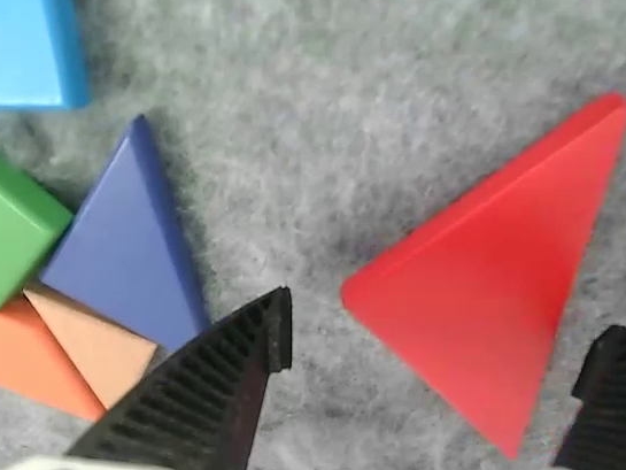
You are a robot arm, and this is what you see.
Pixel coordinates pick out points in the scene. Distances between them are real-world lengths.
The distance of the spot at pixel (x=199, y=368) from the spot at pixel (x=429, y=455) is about 3.6 inches.
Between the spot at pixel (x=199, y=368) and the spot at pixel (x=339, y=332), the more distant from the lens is the spot at pixel (x=339, y=332).
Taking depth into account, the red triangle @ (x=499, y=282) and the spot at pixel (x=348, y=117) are 1.9 inches apart.
